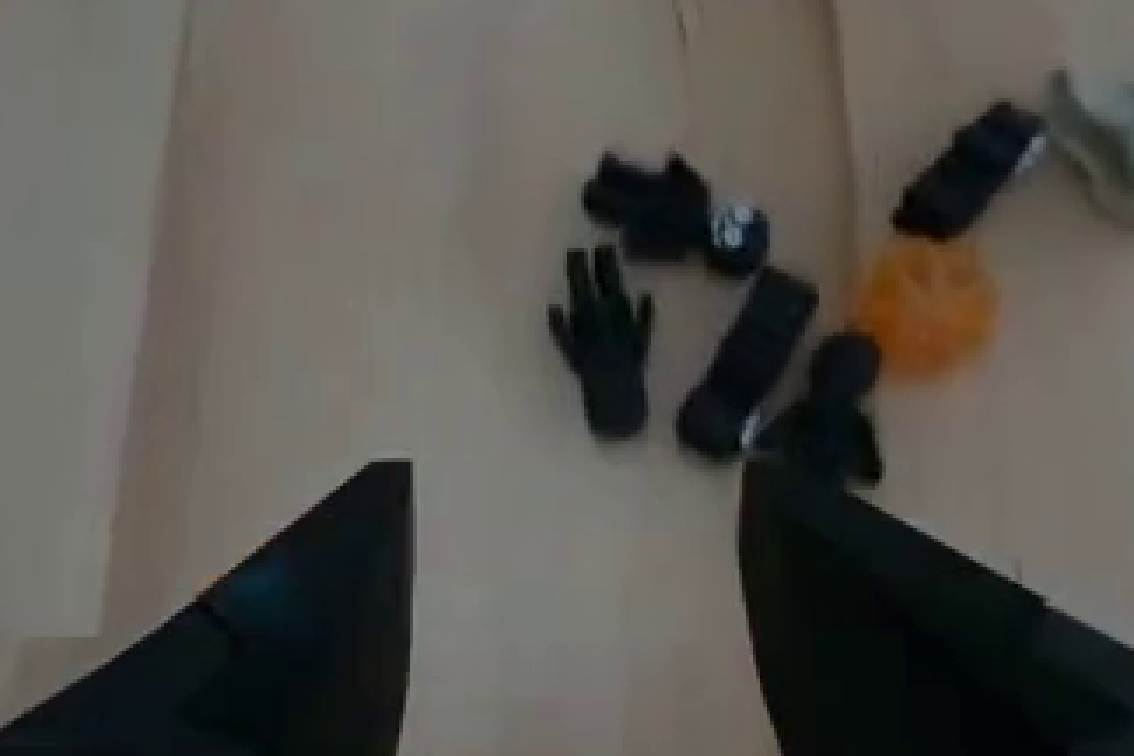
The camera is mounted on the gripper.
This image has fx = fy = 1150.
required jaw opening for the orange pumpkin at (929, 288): 2 centimeters
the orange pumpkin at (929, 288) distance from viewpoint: 20 centimeters
